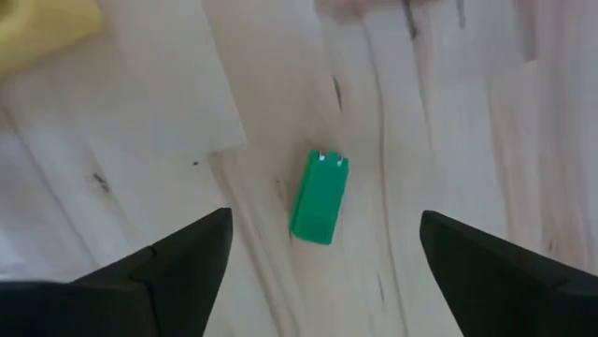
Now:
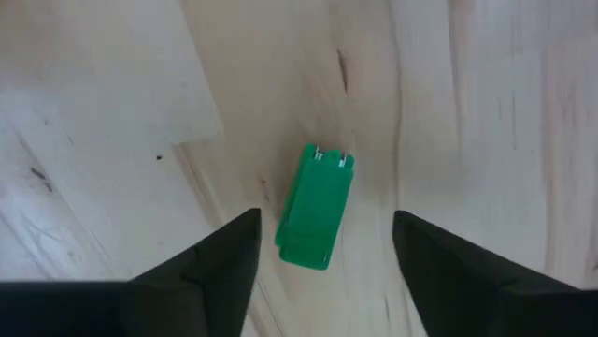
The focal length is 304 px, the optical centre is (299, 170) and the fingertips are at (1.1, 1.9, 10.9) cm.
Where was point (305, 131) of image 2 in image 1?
[309, 140]
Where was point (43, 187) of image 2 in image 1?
[101, 189]
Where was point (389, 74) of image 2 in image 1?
[372, 96]
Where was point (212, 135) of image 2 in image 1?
[238, 145]
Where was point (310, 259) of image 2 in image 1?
[316, 236]
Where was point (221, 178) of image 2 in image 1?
[244, 179]
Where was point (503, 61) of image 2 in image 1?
[458, 86]
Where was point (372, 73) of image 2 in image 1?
[360, 95]
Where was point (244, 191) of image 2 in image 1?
[262, 189]
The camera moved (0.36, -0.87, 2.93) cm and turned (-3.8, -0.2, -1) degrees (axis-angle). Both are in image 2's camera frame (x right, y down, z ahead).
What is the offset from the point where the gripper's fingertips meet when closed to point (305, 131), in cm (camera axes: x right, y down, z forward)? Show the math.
In image 1: (309, 140)
Lens distortion: small
Corrected for the turn = (309, 140) rotated by (3.8, 0.2, 1) degrees = (311, 120)
Parallax in y = 120 - 131 = -11 px
Pixels from centre = 120 - 170 = -50 px
Depth = (focal length · move down - pixels from centre · move ahead) / parallax = (304 · (-0.87) - (-50) · 2.93) / (-11) = (-264.48 - (-146.5)) / (-11) = -117.98 / (-11) = 10.7 cm
Right of the camera = (x - centre x) · depth / focal length = (305 - 299) · 10.7 / 304 = 0.2 cm
Down from the camera = (y - centre y) · depth / focal length = (131 - 170) · 10.7 / 304 = -1.4 cm
From the fingertips = (right, down, depth) - fingertips = (0.2, -1.4, 10.7) - (1.1, 1.9, 10.9) = (-0.9, -3.3, -0.2) cm
Between the fingers? no
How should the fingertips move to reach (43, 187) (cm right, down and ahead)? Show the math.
In image 1: (101, 189)
Lens distortion: small
Corrected for the turn = (101, 189) rotated by (3.8, 0.2, 1) degrees = (103, 165)
Parallax in x = 103 - 43 = 60 px
Pixels from centre = 103 - 299 = -196 px
Depth = (focal length · move right - pixels from centre · move ahead) / parallax = (304 · 0.36 - (-196) · 2.93) / 60 = (109.44 - (-574.28)) / 60 = 683.72 / 60 = 11.4 cm
Right of the camera = (x - centre x) · depth / focal length = (43 - 299) · 11.4 / 304 = -9.6 cm
Down from the camera = (y - centre y) · depth / focal length = (187 - 170) · 11.4 / 304 = 0.6 cm
From the fingertips = (right, down, depth) - fingertips = (-9.6, 0.6, 11.4) - (1.1, 1.9, 10.9) = (-10.7, -1.3, 0.5) cm
Between the fingers? no
